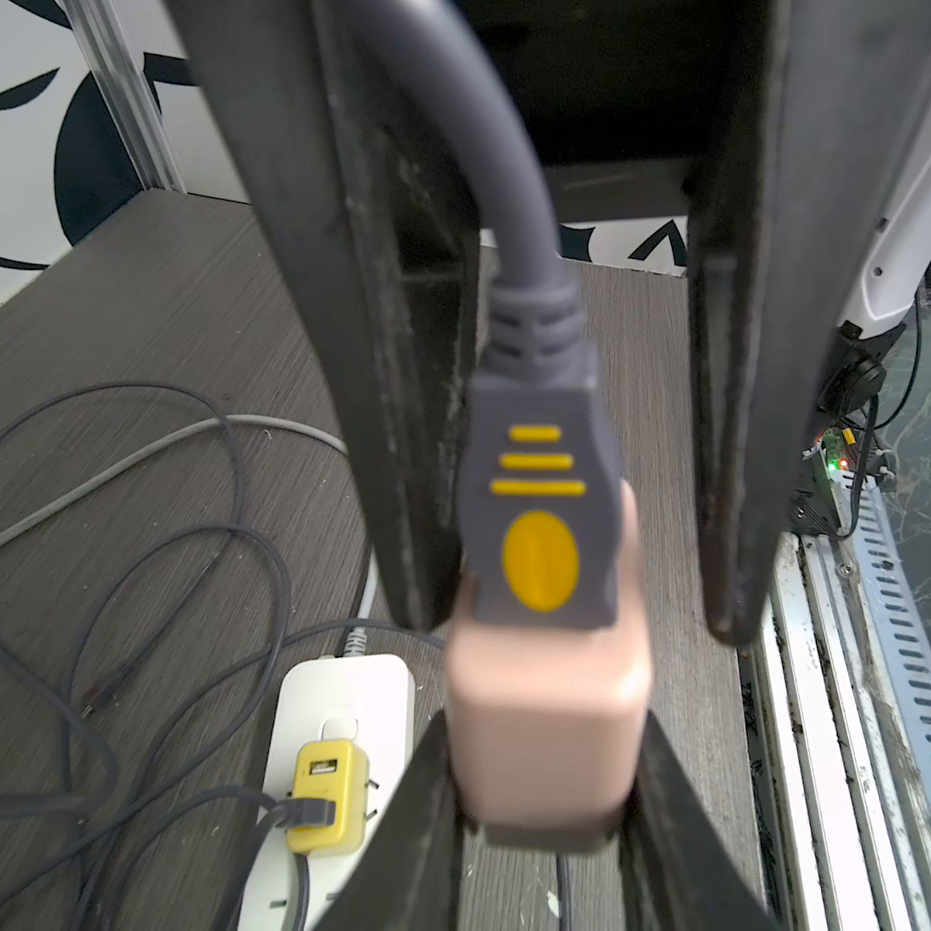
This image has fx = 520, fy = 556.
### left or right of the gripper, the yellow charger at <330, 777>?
Left.

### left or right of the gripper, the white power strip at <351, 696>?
Left.

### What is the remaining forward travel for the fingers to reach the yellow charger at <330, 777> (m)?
Roughly 0.087 m.

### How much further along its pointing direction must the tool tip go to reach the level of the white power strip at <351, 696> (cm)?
Roughly 14.6 cm.

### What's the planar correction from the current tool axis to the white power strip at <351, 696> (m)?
Left by 0.106 m; down by 0.169 m.

